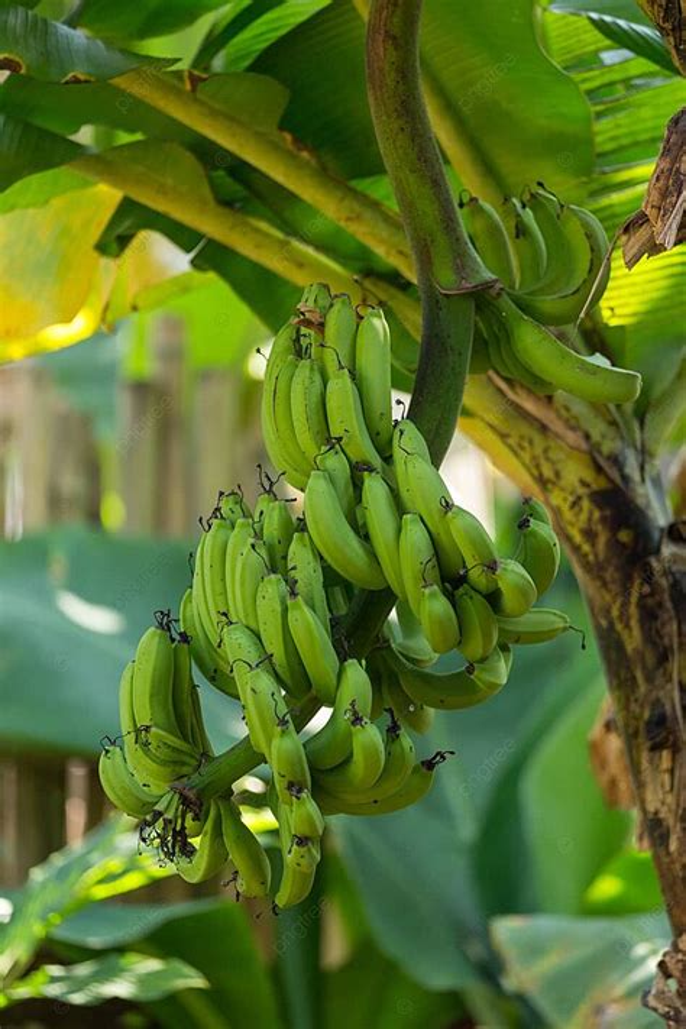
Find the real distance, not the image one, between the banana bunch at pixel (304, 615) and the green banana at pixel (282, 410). 0.24 m
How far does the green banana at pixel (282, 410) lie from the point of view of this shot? 2.06 m
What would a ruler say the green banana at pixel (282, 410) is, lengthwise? 0.15 m
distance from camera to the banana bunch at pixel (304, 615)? 1.91 m
